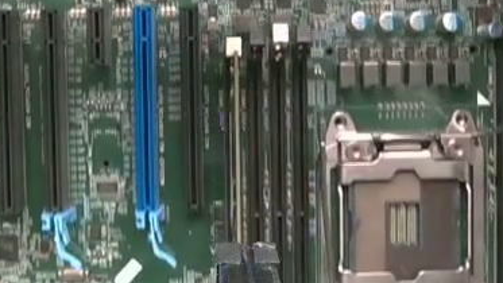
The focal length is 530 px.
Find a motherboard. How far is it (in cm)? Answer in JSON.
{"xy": [111, 131], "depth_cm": 24.5}
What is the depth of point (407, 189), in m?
0.244
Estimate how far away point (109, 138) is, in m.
0.245
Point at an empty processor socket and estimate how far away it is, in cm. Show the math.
Pixel: (403, 218)
Endpoints: (324, 219), (484, 217)
Span in the image = √((484 - 324)² + (219 - 217)²) = 160 px
Real span ≈ 7.5 cm
Distance = focal length · real span / span in the image = 530 · 7.5 / 160 = 24.8 cm
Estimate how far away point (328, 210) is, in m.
0.245
